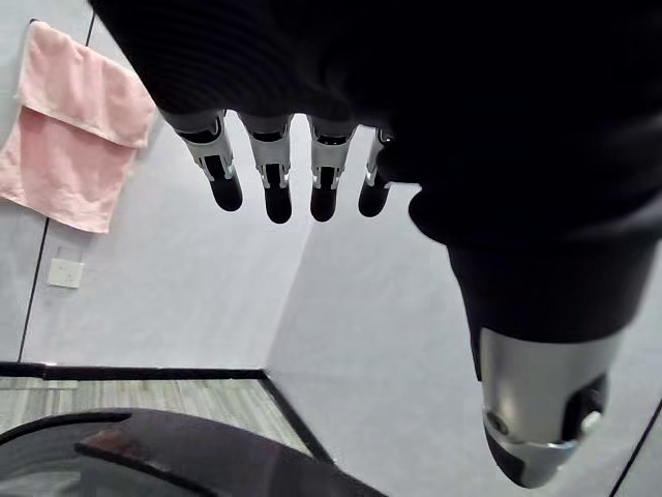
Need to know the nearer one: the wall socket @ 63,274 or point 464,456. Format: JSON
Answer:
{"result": "point 464,456"}
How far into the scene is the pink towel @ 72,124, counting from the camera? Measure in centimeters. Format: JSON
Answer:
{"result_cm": 82.2}
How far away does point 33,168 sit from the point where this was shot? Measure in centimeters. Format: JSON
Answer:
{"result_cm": 81.1}
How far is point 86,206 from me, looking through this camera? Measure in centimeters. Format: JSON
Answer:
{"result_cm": 88.7}
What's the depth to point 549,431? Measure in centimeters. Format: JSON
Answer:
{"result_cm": 7.4}
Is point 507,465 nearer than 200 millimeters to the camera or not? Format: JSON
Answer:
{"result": true}
